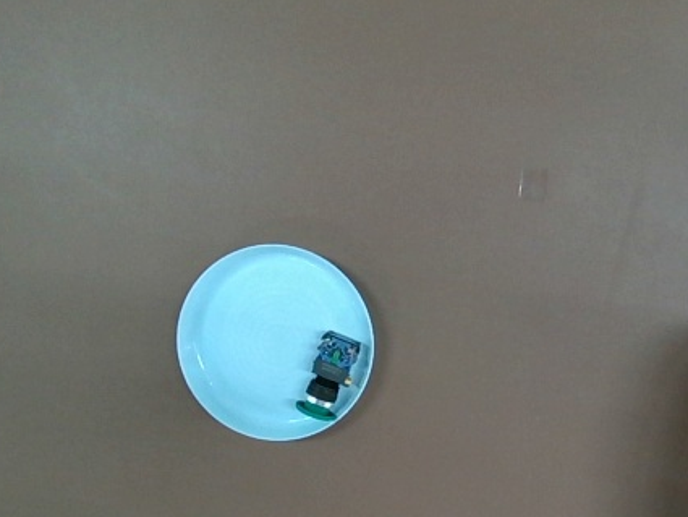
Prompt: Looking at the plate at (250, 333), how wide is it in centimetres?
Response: The plate at (250, 333): about 18.7 cm.

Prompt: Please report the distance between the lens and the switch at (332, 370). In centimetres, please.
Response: About 57.3 cm.

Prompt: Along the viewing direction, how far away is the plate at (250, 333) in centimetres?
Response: Maybe 59.8 cm.

